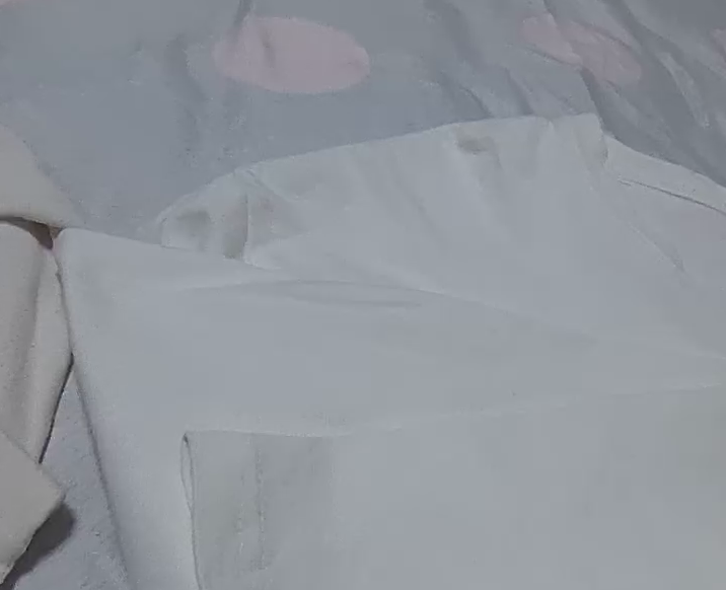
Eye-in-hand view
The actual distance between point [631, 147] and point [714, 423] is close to 6.3 in.
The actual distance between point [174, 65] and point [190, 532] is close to 8.9 in.
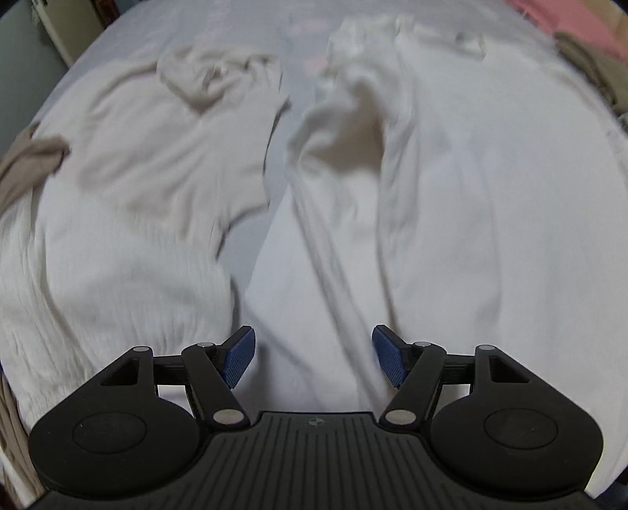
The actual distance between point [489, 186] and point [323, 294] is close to 6.8 in.
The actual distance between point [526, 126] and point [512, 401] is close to 13.4 in.
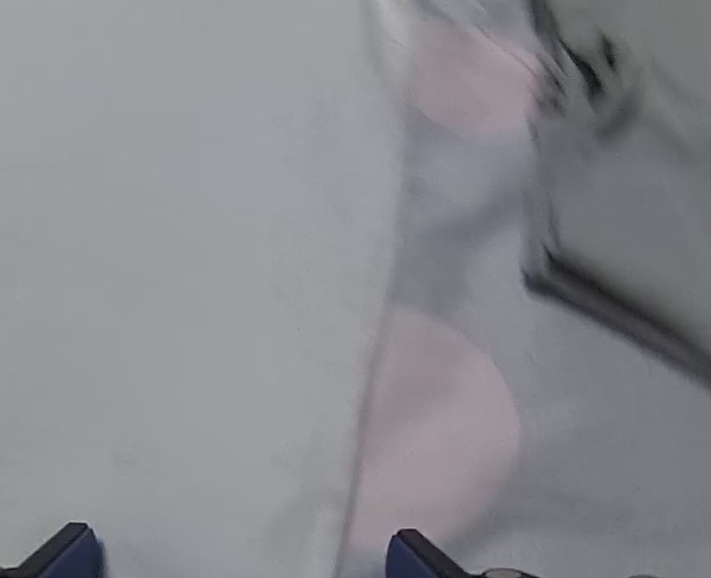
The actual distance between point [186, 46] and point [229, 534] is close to 6.7 in.
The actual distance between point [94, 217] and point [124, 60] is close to 2.8 in.
